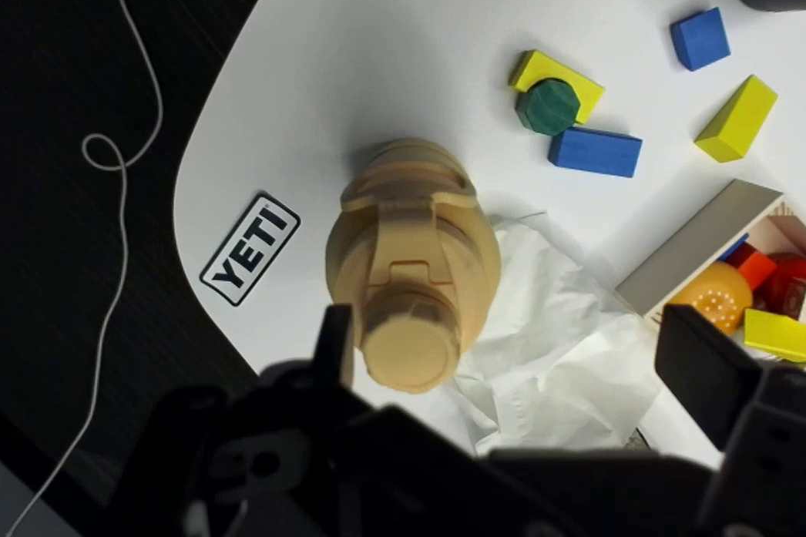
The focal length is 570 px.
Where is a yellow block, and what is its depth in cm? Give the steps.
Pixel: (727, 137)
Edges: (723, 107), (756, 135)
Size in the image = √((756 - 723)² + (135 - 107)²) = 43 px
Real size ≈ 3.2 cm
Distance from the camera = focal length · real size / size in the image = 570 · 3.2 / 43 = 42.4 cm
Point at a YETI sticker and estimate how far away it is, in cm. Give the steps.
Pixel: (267, 223)
Edges: (229, 234), (270, 263)
Size in the image = √((270 - 229)² + (263 - 234)²) = 50 px
Real size ≈ 4.2 cm
Distance from the camera = focal length · real size / size in the image = 570 · 4.2 / 50 = 47.9 cm
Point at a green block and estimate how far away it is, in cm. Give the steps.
Pixel: (549, 104)
Edges: (523, 125), (574, 91)
Size in the image = √((574 - 523)² + (125 - 91)²) = 61 px
Real size ≈ 4.2 cm
Distance from the camera = focal length · real size / size in the image = 570 · 4.2 / 61 = 39.2 cm
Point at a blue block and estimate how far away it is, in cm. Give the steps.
Pixel: (586, 150)
Edges: (551, 143), (637, 158)
Size in the image = √((637 - 551)² + (158 - 143)²) = 87 px
Real size ≈ 6.4 cm
Distance from the camera = focal length · real size / size in the image = 570 · 6.4 / 87 = 41.9 cm
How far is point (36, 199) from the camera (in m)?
1.27
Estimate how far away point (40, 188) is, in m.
1.27
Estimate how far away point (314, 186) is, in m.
0.47
